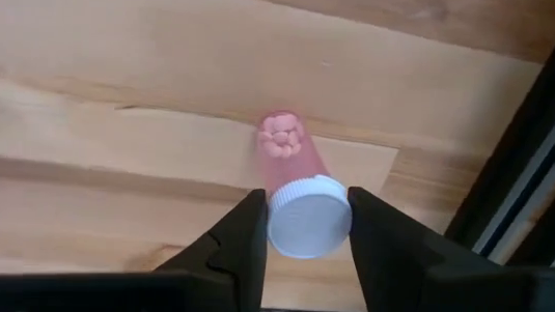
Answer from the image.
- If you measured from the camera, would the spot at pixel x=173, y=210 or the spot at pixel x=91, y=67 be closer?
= spot at pixel x=91, y=67
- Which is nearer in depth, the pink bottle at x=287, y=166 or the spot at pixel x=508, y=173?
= pink bottle at x=287, y=166
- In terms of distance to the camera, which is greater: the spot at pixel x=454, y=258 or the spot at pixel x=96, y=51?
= spot at pixel x=96, y=51
